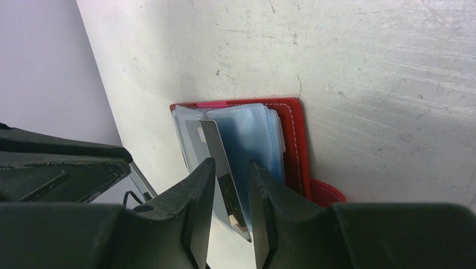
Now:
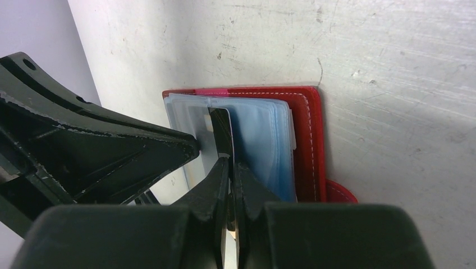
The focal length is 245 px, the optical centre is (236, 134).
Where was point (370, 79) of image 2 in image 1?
[338, 91]
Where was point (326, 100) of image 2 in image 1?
[306, 109]
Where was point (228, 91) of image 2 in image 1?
[226, 103]
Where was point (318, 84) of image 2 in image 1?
[299, 96]
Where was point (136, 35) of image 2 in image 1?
[145, 55]
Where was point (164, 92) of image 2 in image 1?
[171, 105]
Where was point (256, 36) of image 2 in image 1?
[246, 56]
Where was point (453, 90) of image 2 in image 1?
[398, 99]
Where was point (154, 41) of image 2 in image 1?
[161, 60]
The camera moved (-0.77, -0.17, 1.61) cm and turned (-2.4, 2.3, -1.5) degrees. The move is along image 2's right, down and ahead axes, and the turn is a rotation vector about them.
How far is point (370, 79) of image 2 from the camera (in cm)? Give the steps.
Match in image 1: (338, 91)
Lens distortion: small
Without the rotation = (338, 91) rotated by (2.4, -2.3, 1.5) degrees = (329, 84)
Disparity in x = 329 - 370 = -41 px
Pixels from centre = 329 - 236 = 93 px
Depth = (focal length · move right - pixels from centre · move ahead) / disparity = (245 · (-0.77) - 93 · 1.61) / (-41) = (-188.65 - 149.73) / (-41) = -338.38 / (-41) = 8.3 cm
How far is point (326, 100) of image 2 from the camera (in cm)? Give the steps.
Match in image 1: (306, 109)
Lens distortion: small
Without the rotation = (306, 109) rotated by (2.4, -2.3, 1.5) degrees = (297, 101)
Disparity in x = 297 - 326 = -29 px
Pixels from centre = 297 - 236 = 61 px
Depth = (focal length · move right - pixels from centre · move ahead) / disparity = (245 · (-0.77) - 61 · 1.61) / (-29) = (-188.65 - 98.21) / (-29) = -286.86 / (-29) = 9.9 cm
